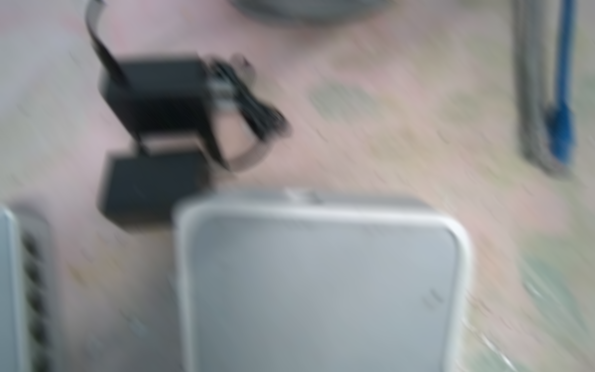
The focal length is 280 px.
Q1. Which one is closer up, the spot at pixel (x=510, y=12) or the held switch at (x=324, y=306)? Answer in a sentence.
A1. I'd say the held switch at (x=324, y=306).

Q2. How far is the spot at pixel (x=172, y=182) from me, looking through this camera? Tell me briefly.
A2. Roughly 15.5 cm.

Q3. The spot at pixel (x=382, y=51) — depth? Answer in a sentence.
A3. It's about 21.5 cm away.

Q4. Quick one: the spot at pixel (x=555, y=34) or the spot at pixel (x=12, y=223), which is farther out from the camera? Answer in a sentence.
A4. The spot at pixel (x=555, y=34), it's more distant.

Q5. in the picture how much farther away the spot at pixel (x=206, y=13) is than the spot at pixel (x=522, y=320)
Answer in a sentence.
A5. It's 8.3 cm deeper.

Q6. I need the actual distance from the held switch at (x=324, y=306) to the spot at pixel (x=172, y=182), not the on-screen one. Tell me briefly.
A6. Straight line: 12.0 cm.

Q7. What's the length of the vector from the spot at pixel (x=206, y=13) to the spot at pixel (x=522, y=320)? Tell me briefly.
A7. Somewhere around 29.0 cm.

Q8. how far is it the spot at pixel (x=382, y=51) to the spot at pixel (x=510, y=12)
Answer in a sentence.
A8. My estimate is 11.2 cm.

